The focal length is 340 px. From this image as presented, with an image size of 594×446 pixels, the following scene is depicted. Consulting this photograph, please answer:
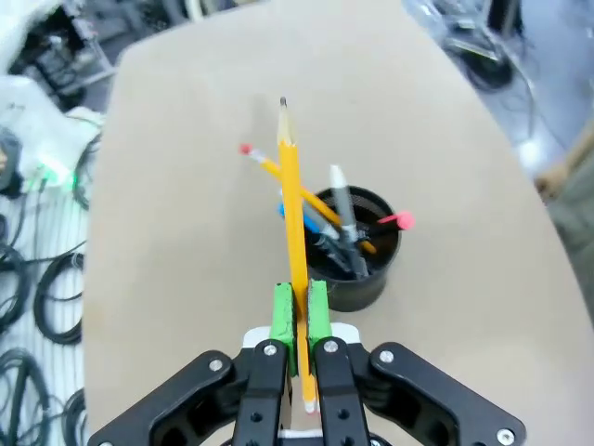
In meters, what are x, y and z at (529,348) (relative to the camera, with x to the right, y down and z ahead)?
(0.239, 0.122, 0.273)

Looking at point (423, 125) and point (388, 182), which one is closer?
point (388, 182)

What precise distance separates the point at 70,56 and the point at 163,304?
113.96 inches

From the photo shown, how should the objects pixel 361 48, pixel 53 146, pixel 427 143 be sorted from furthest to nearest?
pixel 53 146 → pixel 361 48 → pixel 427 143

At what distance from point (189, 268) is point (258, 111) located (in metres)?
0.237

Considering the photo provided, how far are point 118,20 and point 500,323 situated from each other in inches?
123.84

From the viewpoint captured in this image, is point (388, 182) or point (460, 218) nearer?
point (460, 218)

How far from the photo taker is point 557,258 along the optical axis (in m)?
0.308

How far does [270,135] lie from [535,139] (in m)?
1.627

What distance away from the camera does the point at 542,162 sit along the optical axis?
132.7 centimetres

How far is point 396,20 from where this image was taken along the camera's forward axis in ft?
1.708

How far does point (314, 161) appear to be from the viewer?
40.2 centimetres

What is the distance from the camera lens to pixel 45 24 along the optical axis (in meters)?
1.492

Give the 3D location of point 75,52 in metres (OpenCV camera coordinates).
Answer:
(-1.810, -1.447, 2.031)

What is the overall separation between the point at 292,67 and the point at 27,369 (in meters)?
0.721

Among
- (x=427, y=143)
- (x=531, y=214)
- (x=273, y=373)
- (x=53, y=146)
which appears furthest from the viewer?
(x=53, y=146)

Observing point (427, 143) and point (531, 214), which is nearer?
point (531, 214)

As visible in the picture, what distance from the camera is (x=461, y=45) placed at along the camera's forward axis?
5.195 feet

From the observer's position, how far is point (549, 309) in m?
0.286

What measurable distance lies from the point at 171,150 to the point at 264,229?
7.54 inches

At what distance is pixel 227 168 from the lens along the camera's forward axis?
0.413 m

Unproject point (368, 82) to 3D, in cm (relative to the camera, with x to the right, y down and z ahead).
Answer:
(10.2, -21.6, 45.2)

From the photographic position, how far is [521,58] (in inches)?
65.52
